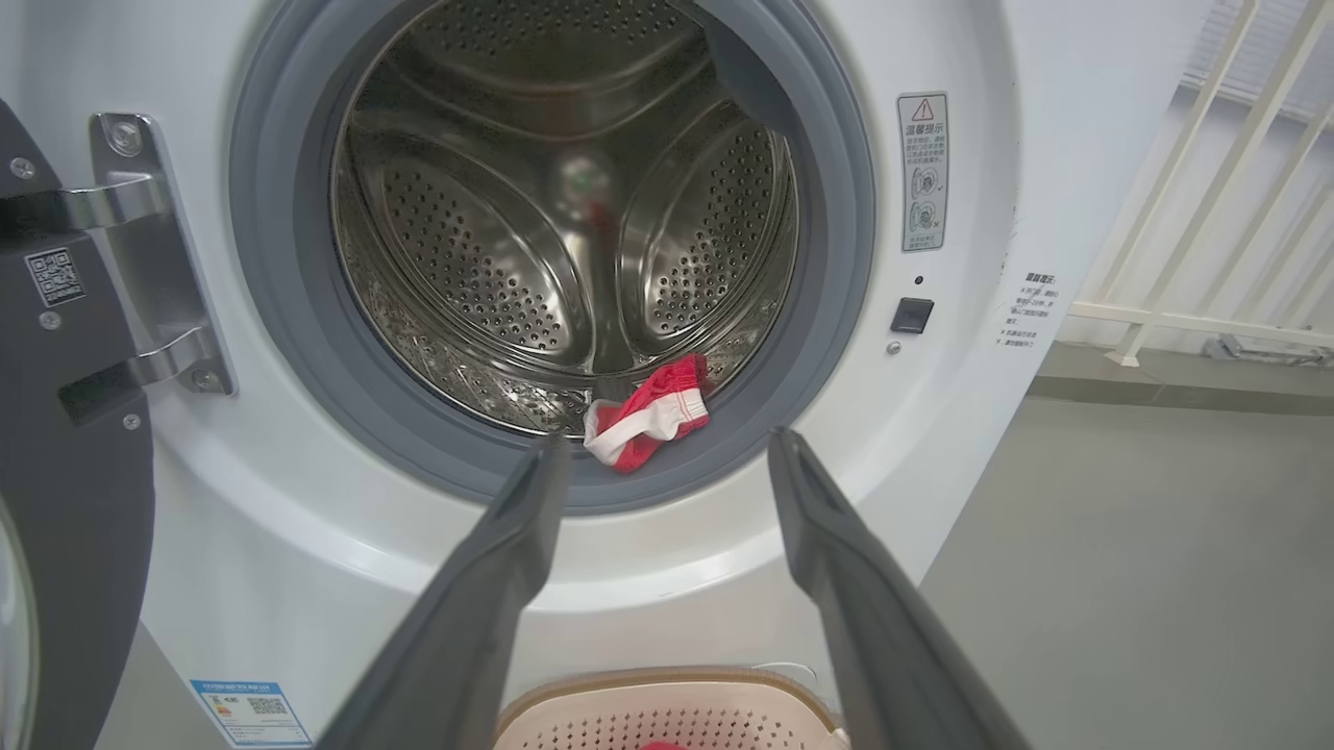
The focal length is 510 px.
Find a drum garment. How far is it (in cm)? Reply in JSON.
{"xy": [651, 422], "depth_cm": 37.5}
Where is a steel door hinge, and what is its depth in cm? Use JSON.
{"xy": [157, 261], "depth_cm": 24.2}
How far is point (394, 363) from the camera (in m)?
0.377
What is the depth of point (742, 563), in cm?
40.8
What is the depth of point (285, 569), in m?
0.343
